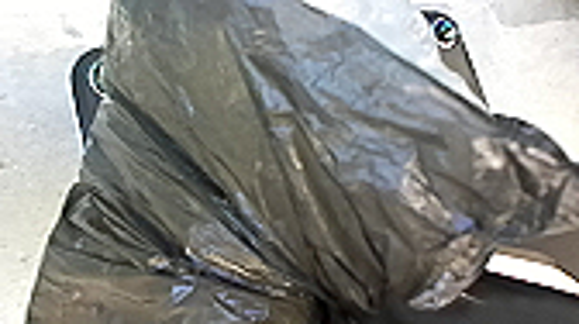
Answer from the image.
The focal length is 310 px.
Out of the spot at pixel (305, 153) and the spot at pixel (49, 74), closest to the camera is the spot at pixel (305, 153).
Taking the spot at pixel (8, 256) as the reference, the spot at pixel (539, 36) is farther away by 20.0 in.
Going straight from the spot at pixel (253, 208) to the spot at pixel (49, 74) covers 28.9 in.
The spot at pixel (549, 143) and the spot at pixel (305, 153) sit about 4.1 in from each other.
